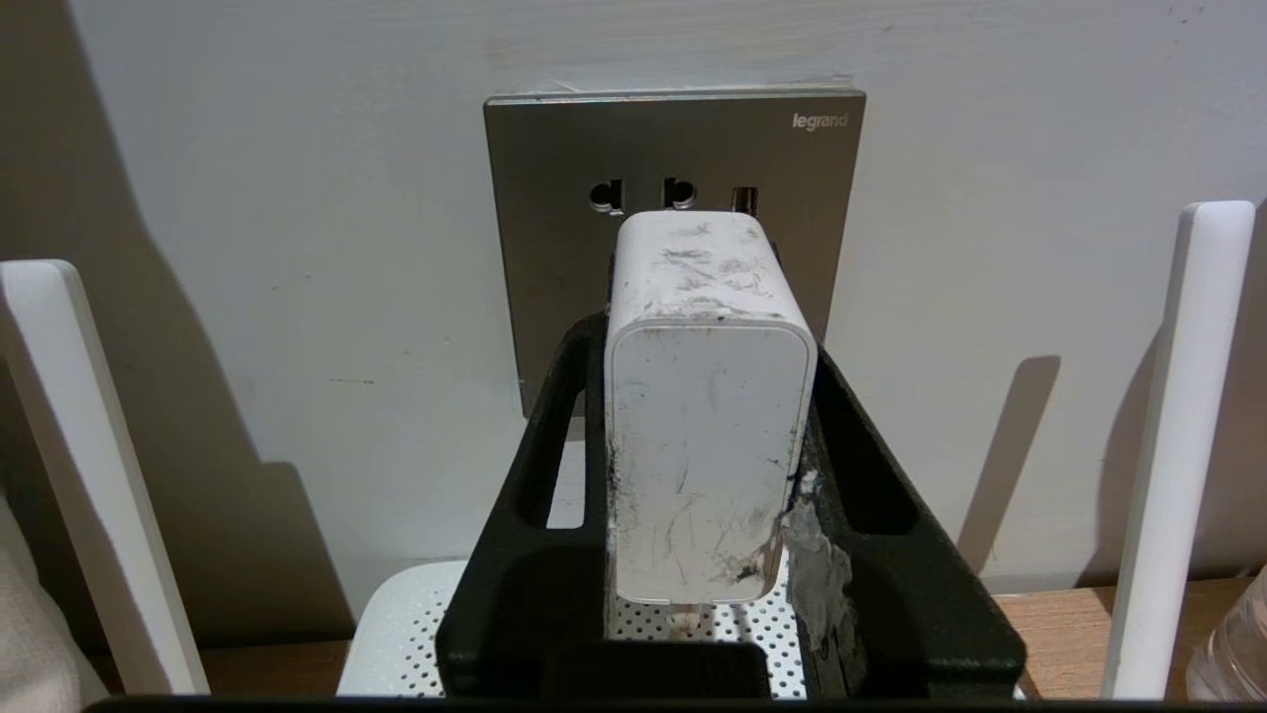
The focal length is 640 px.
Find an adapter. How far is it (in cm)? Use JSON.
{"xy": [705, 417], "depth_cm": 9.5}
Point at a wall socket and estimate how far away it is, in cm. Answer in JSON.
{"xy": [555, 199], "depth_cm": 15.6}
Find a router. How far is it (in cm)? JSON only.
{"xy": [397, 635], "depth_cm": 20.8}
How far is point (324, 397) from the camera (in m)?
0.19
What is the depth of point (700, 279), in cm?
9.9
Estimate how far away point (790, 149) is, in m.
0.15
